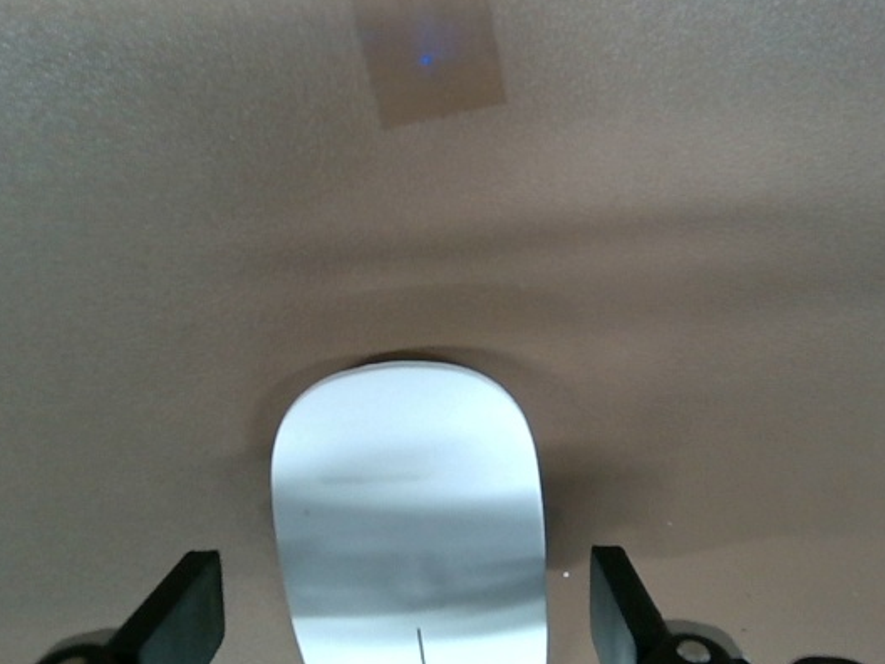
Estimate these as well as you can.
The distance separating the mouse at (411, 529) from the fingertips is 2.6 cm.
